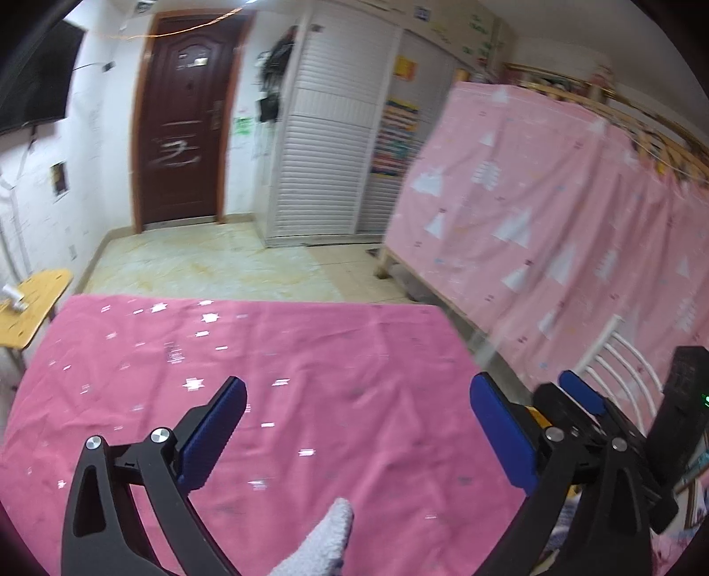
- Range to pixel 353,227?
Options: 128 centimetres | 39 centimetres | 71 centimetres | 233 centimetres
- 233 centimetres
- dist pixel 484,483 to pixel 477,174?
Options: 148 centimetres | 76 centimetres
- 148 centimetres
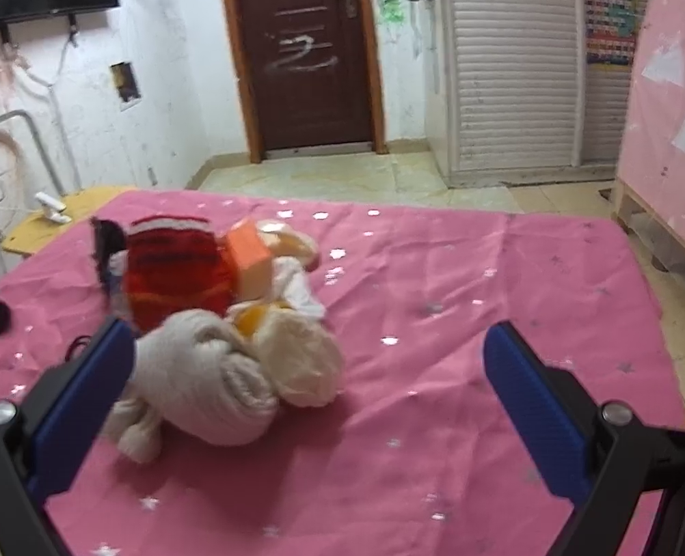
- Range to pixel 328,161?
Options: 501 centimetres | 259 centimetres
- 259 centimetres
- dist pixel 117,96 to pixel 499,170?
Options: 192 centimetres | 406 centimetres
- 192 centimetres
